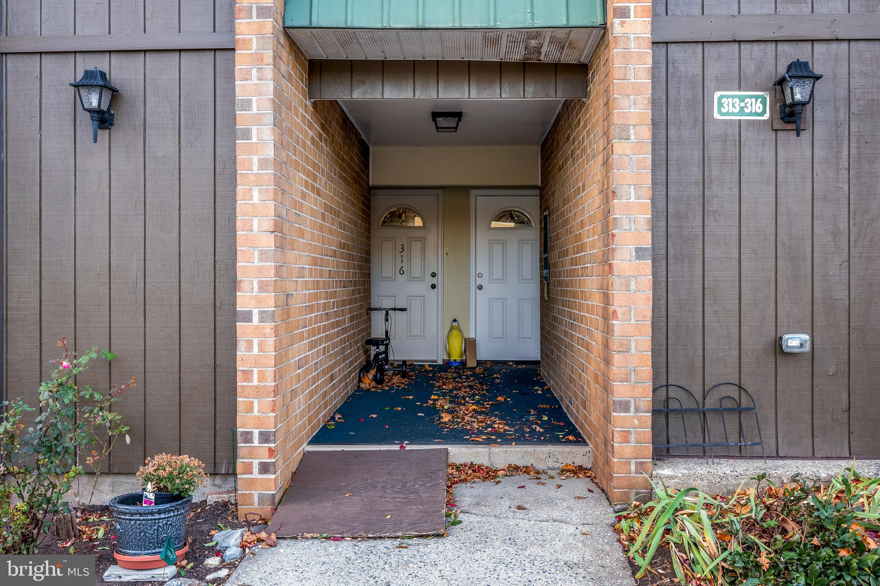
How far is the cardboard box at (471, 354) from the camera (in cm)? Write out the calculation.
Edge pixels: (470, 337), (471, 366)
Physical size ~ 33.3 cm
Size in the image = sqrt((471 - 470)**2 + (366 - 337)**2) = 29 px
Focal length ~ 540 px
Distance from the camera = focal length * physical size / size in the image = 540 * 33.3 / 29 = 620.1 cm
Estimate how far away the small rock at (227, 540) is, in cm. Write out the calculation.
Edge pixels: (212, 539), (245, 529)
Physical size ~ 15.9 cm
Size in the image = sqrt((245 - 212)**2 + (539 - 529)**2) = 34 px
Distance from the camera = focal length * physical size / size in the image = 540 * 15.9 / 34 = 252.5 cm
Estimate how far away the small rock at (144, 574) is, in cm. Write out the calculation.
Edge pixels: (104, 573), (176, 573)
Physical size ~ 31.1 cm
Size in the image = 176 - 104 = 72 px
Distance from the camera = focal length * physical size / size in the image = 540 * 31.1 / 72 = 233.2 cm
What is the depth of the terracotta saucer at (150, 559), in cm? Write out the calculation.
Edge pixels: (113, 557), (188, 549)
Physical size ~ 32.7 cm
Size in the image = sqrt((188 - 113)**2 + (557 - 549)**2) = 75 px
Distance from the camera = focal length * physical size / size in the image = 540 * 32.7 / 75 = 235.4 cm
